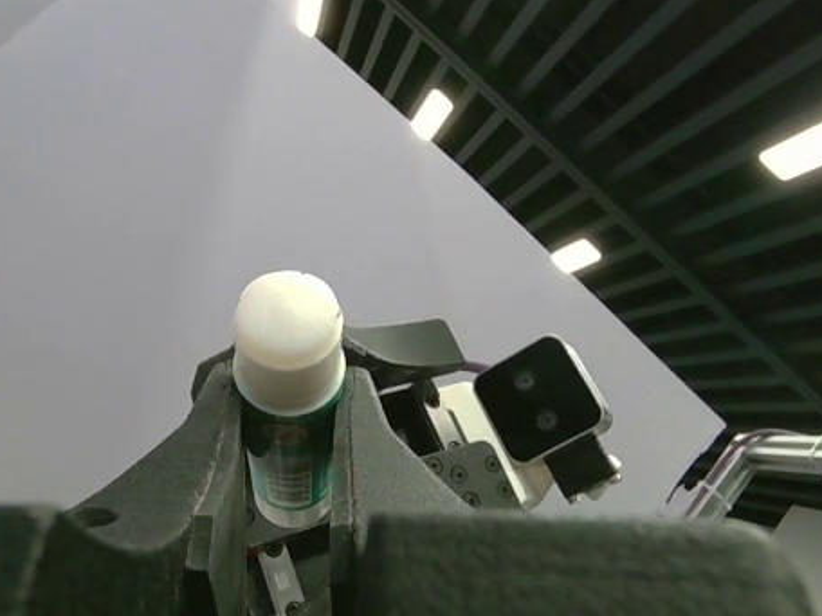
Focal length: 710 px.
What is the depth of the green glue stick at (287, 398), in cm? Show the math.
Real size: about 1.6 cm
Edges: (244, 398), (337, 398)
Size in the image = 337 - 244 = 93 px
Depth = focal length * real size / size in the image = 710 * 1.6 / 93 = 12.2 cm
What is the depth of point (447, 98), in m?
2.801
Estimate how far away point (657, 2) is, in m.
1.909
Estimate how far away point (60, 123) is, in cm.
85.4
